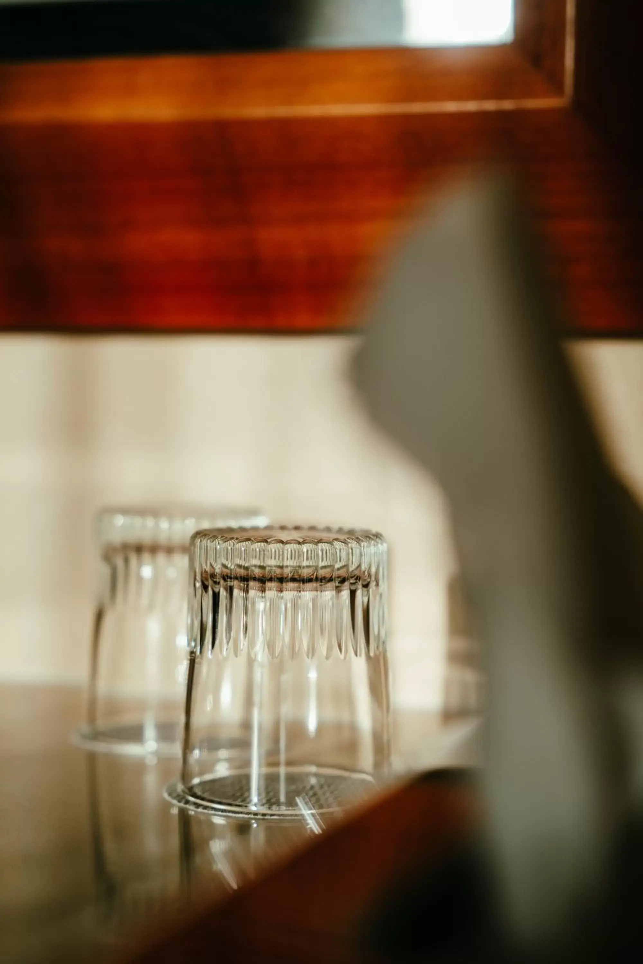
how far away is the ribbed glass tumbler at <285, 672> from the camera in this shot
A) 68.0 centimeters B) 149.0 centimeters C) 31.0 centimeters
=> A
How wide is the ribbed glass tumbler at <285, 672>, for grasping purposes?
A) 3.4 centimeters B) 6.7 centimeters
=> B
